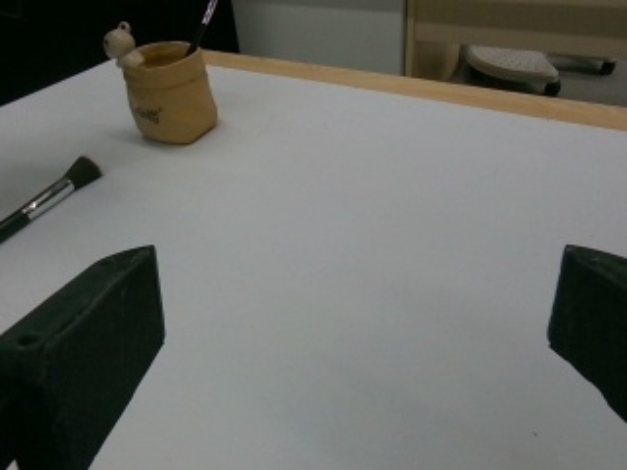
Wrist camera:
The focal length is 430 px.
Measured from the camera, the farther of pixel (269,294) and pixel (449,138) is pixel (449,138).
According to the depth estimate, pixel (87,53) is 1218 millimeters from the camera.
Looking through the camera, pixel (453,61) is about 1902 millimeters away.
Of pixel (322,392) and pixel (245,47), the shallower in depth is pixel (322,392).
